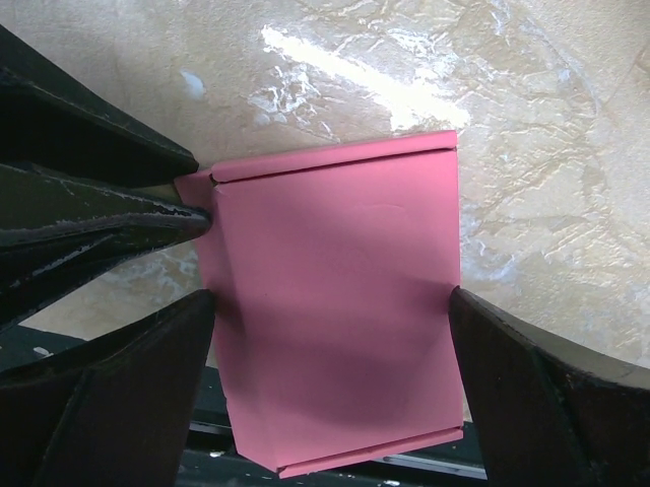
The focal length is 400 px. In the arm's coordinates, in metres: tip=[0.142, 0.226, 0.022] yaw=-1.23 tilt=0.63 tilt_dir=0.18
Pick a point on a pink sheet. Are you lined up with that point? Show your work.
Pink sheet: pixel (330, 253)
Going straight down, the gripper lands at: (329, 297)
Gap right in the picture: about 0.001 m
Gap up in the picture: about 0.018 m
Picture right, in the arm's axes = (cos(yaw), sin(yaw)) = (cos(-1.23), sin(-1.23)) = (0.334, -0.942)
Picture up, in the arm's axes = (-sin(yaw), cos(yaw)) = (0.942, 0.334)
Move = gap right * picture right + gap up * picture up = 0.001 * (0.334, -0.942) + 0.018 * (0.942, 0.334) = (0.017, 0.005) m
Goal = tip + move = (0.142, 0.226) + (0.017, 0.005) = (0.159, 0.231) m
Distance to move = sqrt(0.017^2 + 0.005^2) = 0.018 m
Lined up (within 0.02 m)? 0.018 < 0.02, so yes
